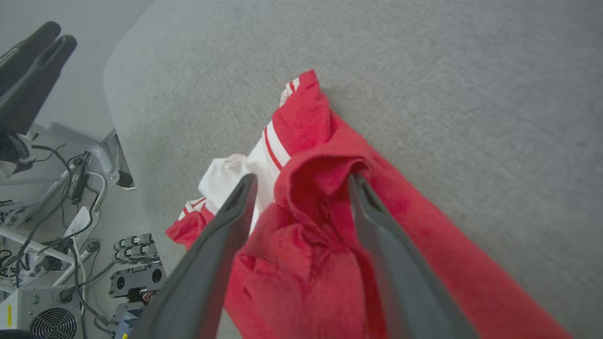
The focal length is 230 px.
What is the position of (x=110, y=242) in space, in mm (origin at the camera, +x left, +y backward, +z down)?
(638, -757, 255)

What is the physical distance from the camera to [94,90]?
0.73 meters

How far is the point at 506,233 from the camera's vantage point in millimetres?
116

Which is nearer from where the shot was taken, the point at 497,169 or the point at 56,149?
the point at 497,169

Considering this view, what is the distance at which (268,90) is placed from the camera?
21.3 centimetres

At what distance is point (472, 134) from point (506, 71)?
0.05 metres

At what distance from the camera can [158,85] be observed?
0.29m

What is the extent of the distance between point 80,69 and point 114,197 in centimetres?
44.0

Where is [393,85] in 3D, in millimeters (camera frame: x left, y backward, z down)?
(-69, -169, -61)

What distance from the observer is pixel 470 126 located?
5.54 inches

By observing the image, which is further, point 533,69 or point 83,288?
point 83,288

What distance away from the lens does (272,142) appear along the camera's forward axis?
164mm

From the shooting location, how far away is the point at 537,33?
0.489 feet

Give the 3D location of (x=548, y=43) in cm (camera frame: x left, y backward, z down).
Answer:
(-16.9, -14.4, -8.4)

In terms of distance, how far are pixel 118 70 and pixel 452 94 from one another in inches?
18.14

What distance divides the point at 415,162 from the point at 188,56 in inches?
11.33

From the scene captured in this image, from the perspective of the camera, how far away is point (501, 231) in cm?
11.7

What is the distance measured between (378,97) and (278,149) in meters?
0.08

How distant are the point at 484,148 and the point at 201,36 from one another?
0.32 meters

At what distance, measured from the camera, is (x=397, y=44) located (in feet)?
0.60

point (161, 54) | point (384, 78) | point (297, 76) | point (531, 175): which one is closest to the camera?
point (531, 175)

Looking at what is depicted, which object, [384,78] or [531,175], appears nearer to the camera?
[531,175]

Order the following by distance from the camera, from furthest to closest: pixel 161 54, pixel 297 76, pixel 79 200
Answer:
pixel 79 200
pixel 161 54
pixel 297 76
